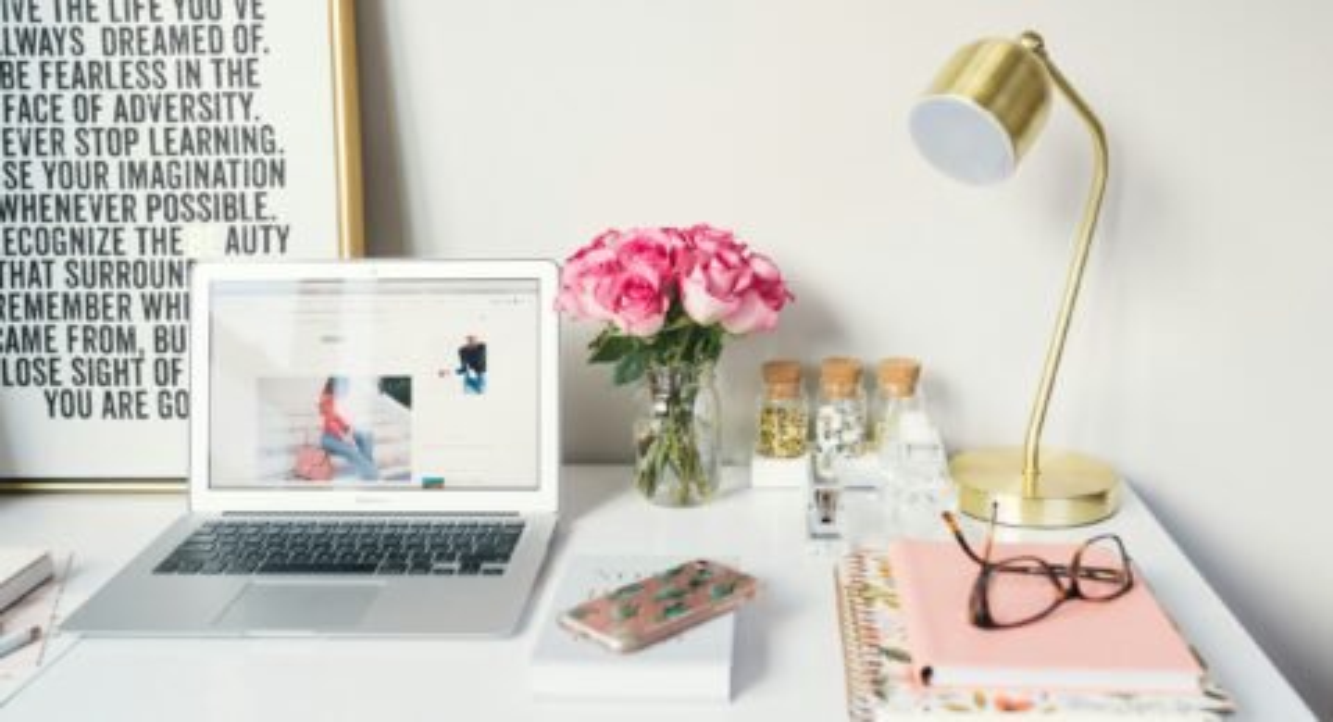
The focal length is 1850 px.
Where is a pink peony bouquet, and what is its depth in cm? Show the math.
Pixel: (670, 295)
Opposite edges: (556, 301), (787, 290)
Size in pixels = sqrt((787 - 556)^2 + (301 - 290)^2) = 231 px
Real size: about 18.6 cm
Distance = focal length * real size / size in pixels = 1850 * 18.6 / 231 = 149.0 cm
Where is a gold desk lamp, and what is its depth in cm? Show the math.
Pixel: (990, 154)
Opposite edges: (990, 43), (1045, 526)
Size in pixels = sqrt((1045 - 990)^2 + (526 - 43)^2) = 486 px
Real size: about 37.8 cm
Distance = focal length * real size / size in pixels = 1850 * 37.8 / 486 = 143.9 cm
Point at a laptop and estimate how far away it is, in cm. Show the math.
Pixel: (359, 456)
Opposite edges: (93, 634), (554, 295)
Size in pixels = sqrt((554 - 93)^2 + (634 - 295)^2) = 572 px
Real size: about 47.2 cm
Distance = focal length * real size / size in pixels = 1850 * 47.2 / 572 = 152.7 cm
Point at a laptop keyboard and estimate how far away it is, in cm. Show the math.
Pixel: (345, 548)
Opposite edges: (154, 570), (517, 542)
Size in pixels = sqrt((517 - 154)^2 + (570 - 542)^2) = 364 px
Real size: about 28.6 cm
Distance = focal length * real size / size in pixels = 1850 * 28.6 / 364 = 145.4 cm
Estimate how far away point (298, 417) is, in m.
1.526
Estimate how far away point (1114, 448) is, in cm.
164.9
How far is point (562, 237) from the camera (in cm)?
164.8
